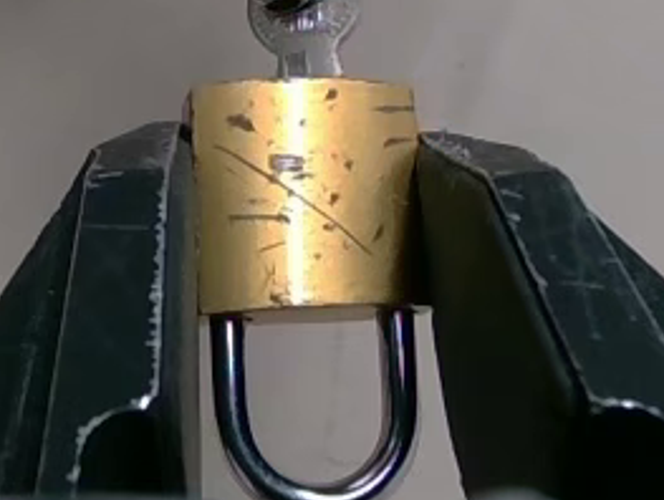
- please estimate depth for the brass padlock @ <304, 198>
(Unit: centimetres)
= 10.1
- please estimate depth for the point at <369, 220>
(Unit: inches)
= 4.0
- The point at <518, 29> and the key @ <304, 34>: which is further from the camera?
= point at <518, 29>
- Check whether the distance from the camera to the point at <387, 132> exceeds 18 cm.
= Nope
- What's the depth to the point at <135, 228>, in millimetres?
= 78
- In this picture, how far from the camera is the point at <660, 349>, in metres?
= 0.071
